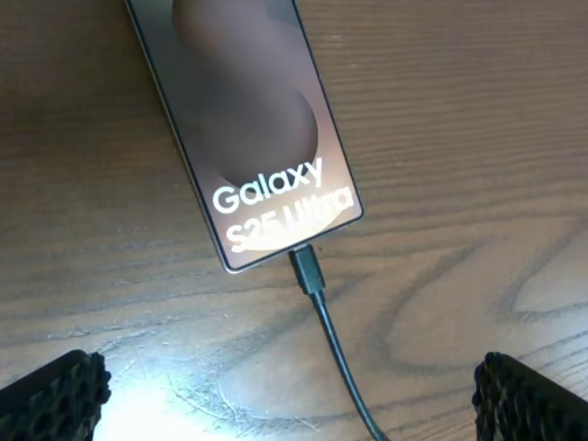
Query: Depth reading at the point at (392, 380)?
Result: 24.7 centimeters
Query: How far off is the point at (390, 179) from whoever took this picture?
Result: 24.8 centimeters
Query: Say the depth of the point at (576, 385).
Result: 30.5 centimeters
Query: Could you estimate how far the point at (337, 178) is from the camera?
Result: 22.3 centimeters
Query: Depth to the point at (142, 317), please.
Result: 19.7 centimeters
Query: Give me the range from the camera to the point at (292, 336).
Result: 22.5 centimeters
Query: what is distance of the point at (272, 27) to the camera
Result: 21.1 centimeters
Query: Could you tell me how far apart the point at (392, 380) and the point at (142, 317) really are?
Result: 14.0 centimeters
